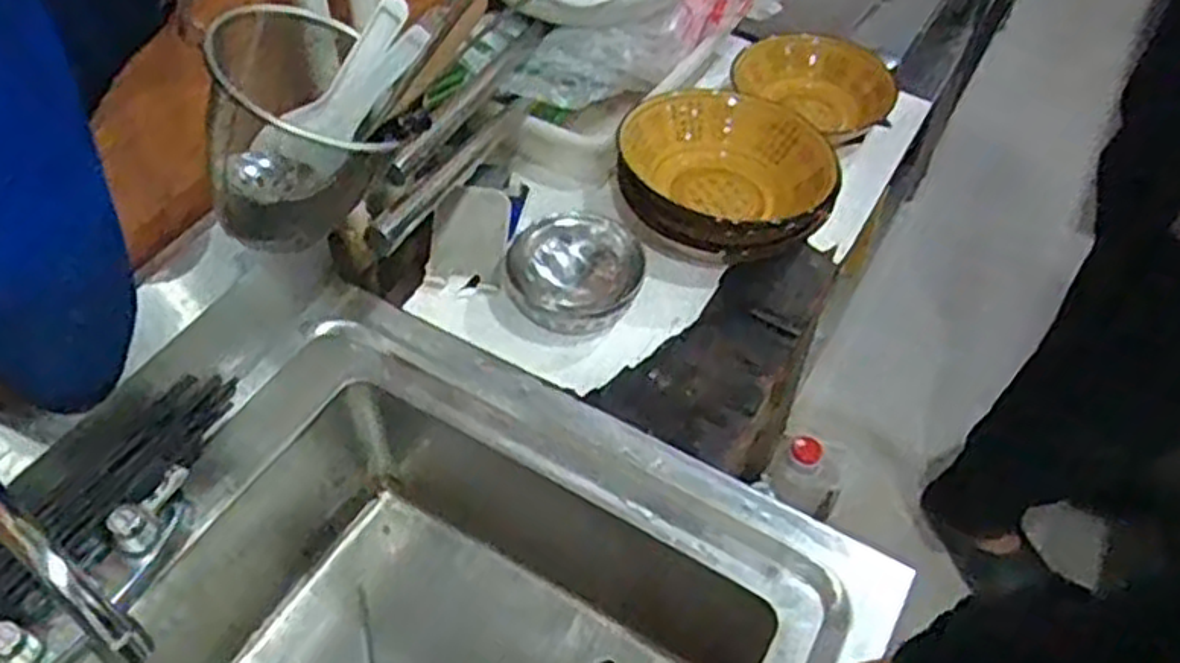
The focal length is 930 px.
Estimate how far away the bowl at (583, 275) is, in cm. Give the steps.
Edges: (503, 268), (645, 268)
True size ≈ 12.4 cm
Size in the image = 645 − 503 = 142 px
Depth = focal length × true size ÷ size in the image = 930 × 12.4 ÷ 142 = 81.2 cm
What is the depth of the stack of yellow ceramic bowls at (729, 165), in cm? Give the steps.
Edges: (616, 176), (842, 176)
True size ≈ 20.7 cm
Size in the image = 842 − 616 = 226 px
Depth = focal length × true size ÷ size in the image = 930 × 20.7 ÷ 226 = 85.2 cm
